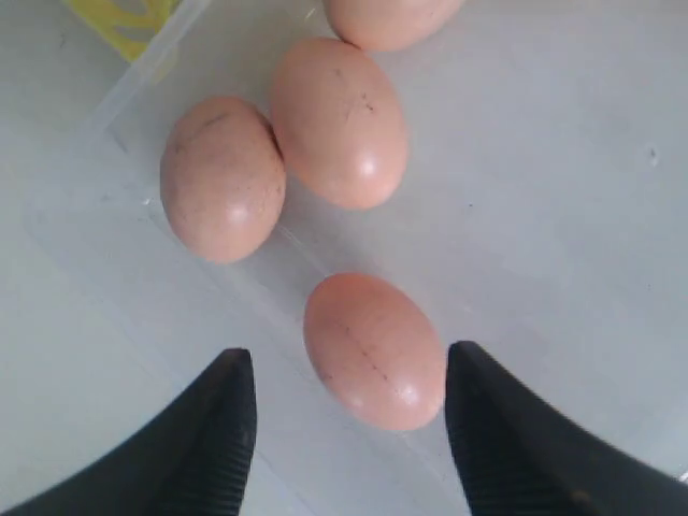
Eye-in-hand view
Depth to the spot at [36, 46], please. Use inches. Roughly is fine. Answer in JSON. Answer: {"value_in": 9}
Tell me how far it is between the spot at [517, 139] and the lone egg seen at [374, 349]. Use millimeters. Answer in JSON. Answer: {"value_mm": 97}
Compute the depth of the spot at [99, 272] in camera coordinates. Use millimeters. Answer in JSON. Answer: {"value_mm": 230}
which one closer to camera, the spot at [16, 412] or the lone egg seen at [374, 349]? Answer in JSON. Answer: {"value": "lone egg seen at [374, 349]"}
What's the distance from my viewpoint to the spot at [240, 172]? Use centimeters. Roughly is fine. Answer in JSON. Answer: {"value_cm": 17}
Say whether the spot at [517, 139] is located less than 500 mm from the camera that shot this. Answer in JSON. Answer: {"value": true}
